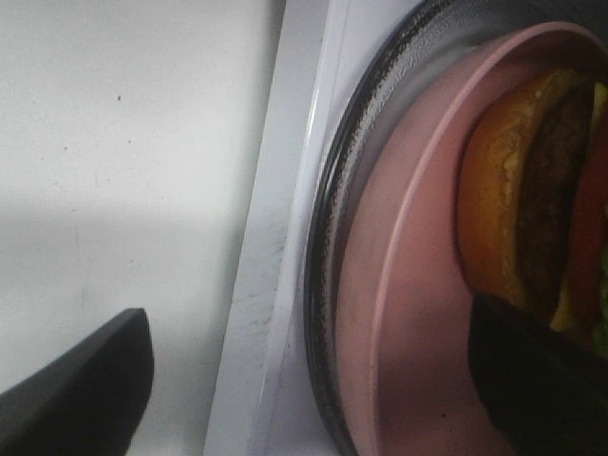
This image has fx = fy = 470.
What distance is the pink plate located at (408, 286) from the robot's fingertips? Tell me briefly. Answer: That's about 8.5 centimetres.
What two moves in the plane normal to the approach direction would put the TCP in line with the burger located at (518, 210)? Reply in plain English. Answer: Needs 8.2 centimetres right and 0.8 centimetres up to point at the burger located at (518, 210).
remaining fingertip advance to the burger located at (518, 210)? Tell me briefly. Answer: The burger located at (518, 210): 6.6 centimetres.
